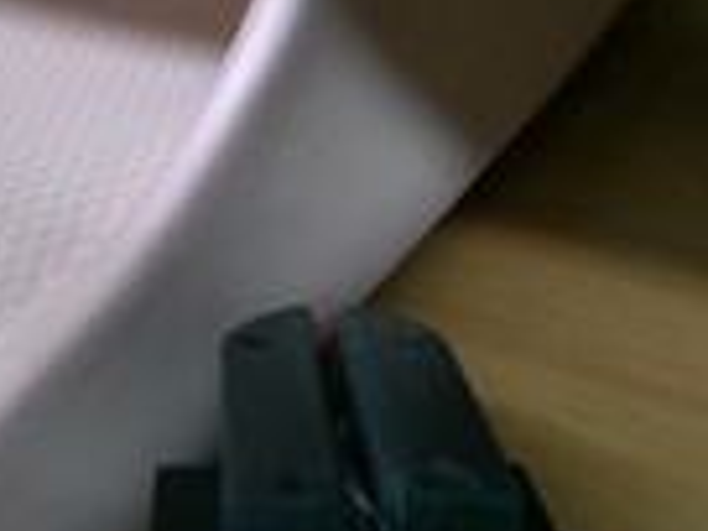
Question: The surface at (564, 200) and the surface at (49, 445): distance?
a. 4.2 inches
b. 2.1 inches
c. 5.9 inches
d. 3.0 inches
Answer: d

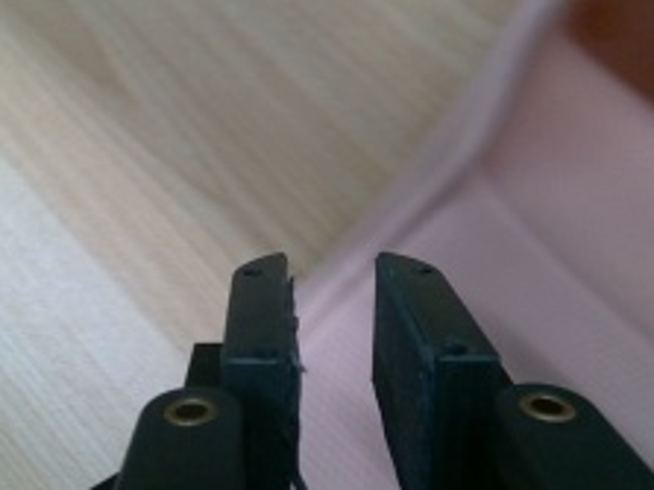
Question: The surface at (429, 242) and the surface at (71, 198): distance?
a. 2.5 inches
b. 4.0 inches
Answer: b

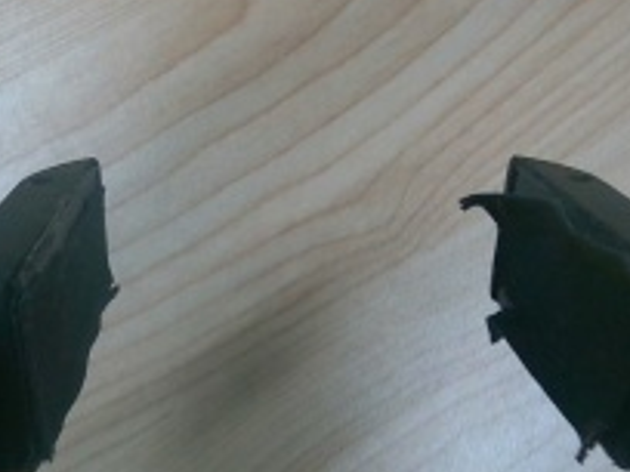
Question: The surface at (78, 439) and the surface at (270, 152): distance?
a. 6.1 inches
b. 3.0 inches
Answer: b

